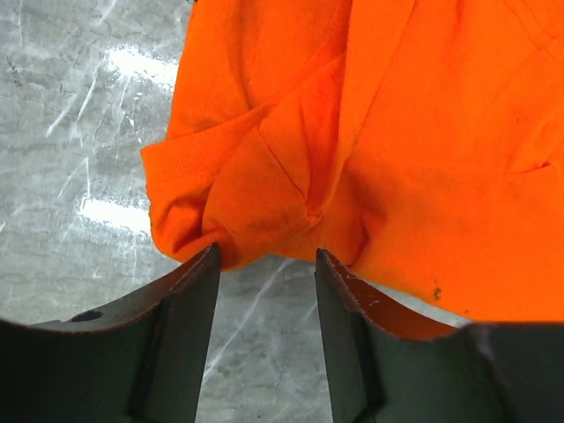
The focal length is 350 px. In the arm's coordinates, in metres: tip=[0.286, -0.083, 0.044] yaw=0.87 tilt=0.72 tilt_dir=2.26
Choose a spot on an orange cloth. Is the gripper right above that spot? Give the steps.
Orange cloth: at (384, 132)
Spot straight below the gripper: (265, 250)
Offset right in the picture ≈ 0.061 m
Offset up in the picture ≈ 0.054 m
Picture right, in the arm's axes = (cos(yaw), sin(yaw)) = (cos(0.87), sin(0.87)) = (0.645, 0.764)
Picture up, in the arm's axes = (-sin(yaw), cos(yaw)) = (-0.764, 0.645)
Move = offset right * picture right + offset up * picture up = 0.061 * (0.645, 0.764) + 0.054 * (-0.764, 0.645) = (-0.002, 0.081) m
New position = tip + move = (0.286, -0.083) + (-0.002, 0.081) = (0.284, -0.002) m
Distance to move = sqrt((-0.002)^2 + 0.081^2) = 0.081 m
Lined up (within 0.02 m)? 0.081 >= 0.02, so no
